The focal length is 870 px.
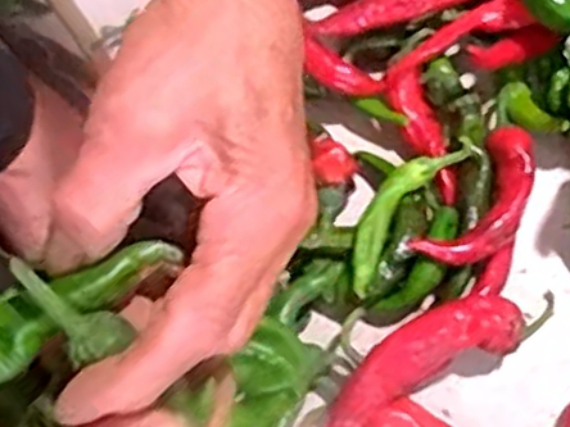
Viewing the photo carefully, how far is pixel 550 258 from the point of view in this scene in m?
0.45

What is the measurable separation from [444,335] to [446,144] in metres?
0.12

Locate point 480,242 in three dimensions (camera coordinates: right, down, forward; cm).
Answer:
(9.9, 1.5, 42.8)

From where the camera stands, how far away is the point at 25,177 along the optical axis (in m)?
0.44

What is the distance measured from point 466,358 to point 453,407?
0.080ft

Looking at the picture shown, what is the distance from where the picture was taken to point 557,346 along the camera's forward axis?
0.43 m

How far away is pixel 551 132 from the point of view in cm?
47.0

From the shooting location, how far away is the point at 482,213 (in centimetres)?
44.2

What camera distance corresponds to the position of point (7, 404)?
332 mm

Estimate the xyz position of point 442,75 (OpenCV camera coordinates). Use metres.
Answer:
(0.089, -0.078, 0.476)

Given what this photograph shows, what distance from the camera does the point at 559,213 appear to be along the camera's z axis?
1.536ft

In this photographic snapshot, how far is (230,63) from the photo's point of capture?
0.27 meters

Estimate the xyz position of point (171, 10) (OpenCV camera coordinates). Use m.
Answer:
(-0.032, -0.061, 0.268)

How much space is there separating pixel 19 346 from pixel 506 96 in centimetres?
29.8

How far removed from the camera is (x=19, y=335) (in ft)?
0.92
